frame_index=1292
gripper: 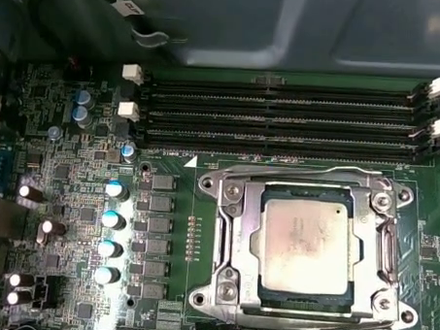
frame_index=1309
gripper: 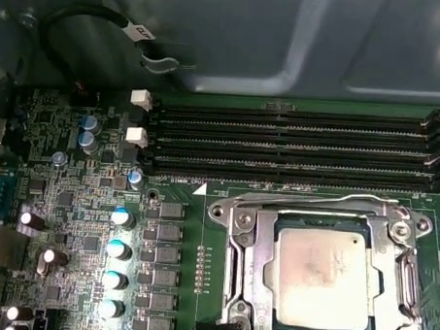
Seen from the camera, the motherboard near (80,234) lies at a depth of 0.18 metres.
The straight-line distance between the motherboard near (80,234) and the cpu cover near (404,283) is 0.15 metres.
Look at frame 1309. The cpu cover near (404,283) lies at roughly 0.17 metres from the camera.
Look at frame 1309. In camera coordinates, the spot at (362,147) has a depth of 0.19 metres.
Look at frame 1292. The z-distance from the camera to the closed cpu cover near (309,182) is 0.19 metres.
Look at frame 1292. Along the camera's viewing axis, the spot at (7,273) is 0.18 metres out.
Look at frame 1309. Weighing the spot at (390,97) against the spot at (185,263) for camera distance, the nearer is the spot at (185,263).
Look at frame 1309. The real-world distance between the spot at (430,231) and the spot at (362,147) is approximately 0.05 metres.
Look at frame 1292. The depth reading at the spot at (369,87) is 0.20 metres.
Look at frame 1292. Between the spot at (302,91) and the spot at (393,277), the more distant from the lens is the spot at (302,91).
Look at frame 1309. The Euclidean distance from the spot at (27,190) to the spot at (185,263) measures 0.09 metres.
